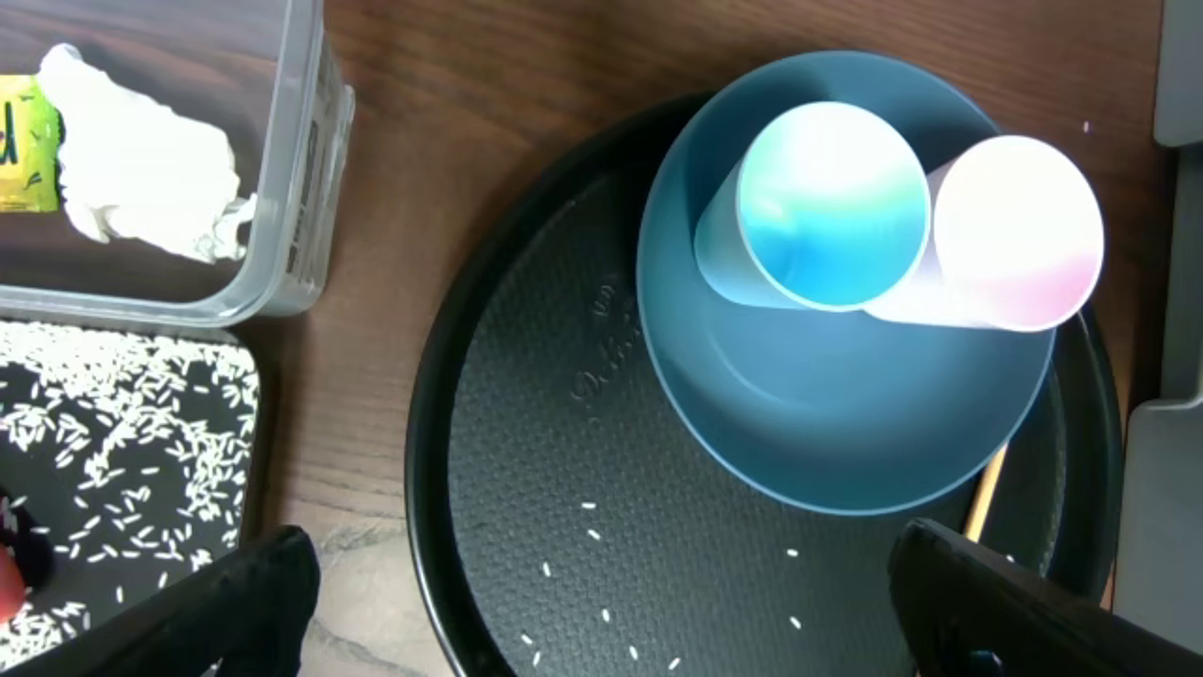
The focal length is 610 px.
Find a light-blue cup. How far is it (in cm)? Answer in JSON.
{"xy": [816, 217], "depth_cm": 26.9}
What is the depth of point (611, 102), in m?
0.300
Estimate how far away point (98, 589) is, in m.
0.246
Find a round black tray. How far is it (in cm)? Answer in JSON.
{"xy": [734, 582], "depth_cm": 29.5}
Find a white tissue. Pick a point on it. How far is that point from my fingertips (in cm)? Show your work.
Where the fingertips would meet: at (599, 556), depth ≈ 9.5 cm
White tissue: at (147, 179), depth ≈ 23.4 cm
Ahead = object depth − fingertip depth = 23.4 − 9.5 = 13.9 cm
Right of the fingertips ≈ -17.6 cm
Down from the fingertips ≈ -9.6 cm
Total distance = √(ahead² + right² + down²) = √(13.9² + (-17.6)² + (-9.6)²) = 24.4 cm
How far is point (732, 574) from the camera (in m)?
0.295
